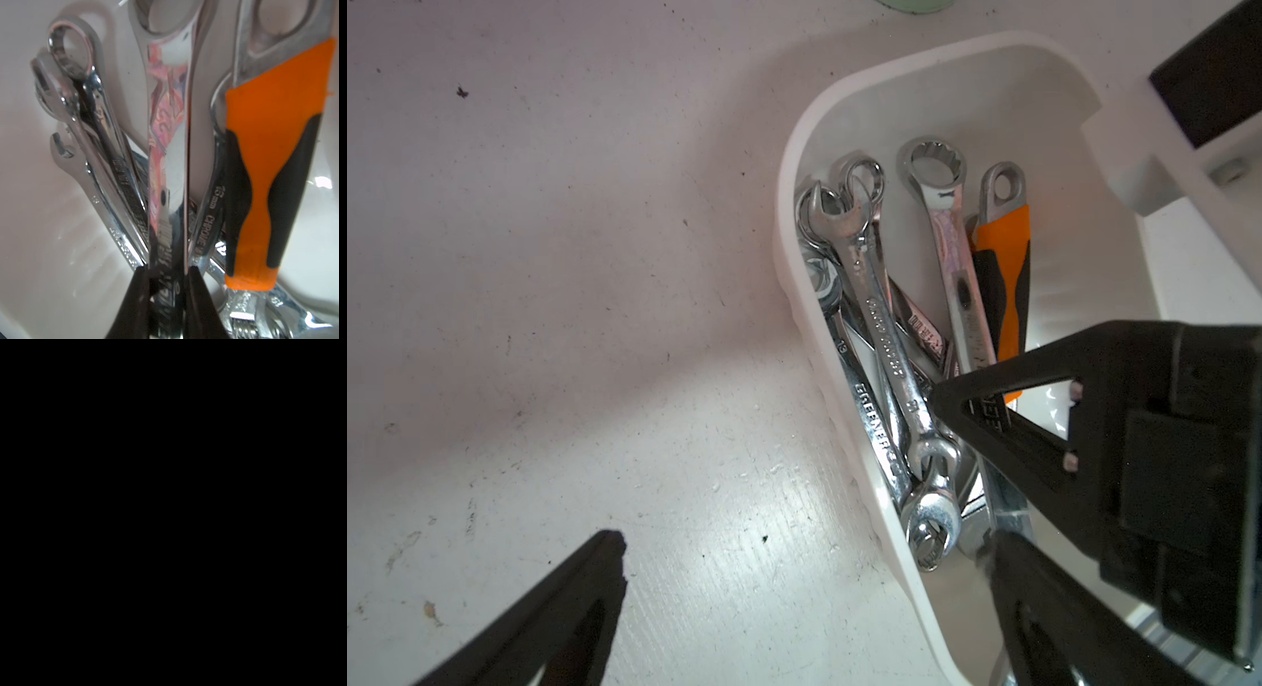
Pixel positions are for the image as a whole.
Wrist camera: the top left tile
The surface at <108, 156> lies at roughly 107 millimetres from the camera.
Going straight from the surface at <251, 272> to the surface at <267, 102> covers 72 millimetres.
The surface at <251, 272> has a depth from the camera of 89 millimetres.
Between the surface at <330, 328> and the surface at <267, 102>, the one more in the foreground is the surface at <267, 102>.
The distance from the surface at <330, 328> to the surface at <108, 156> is 161 millimetres.
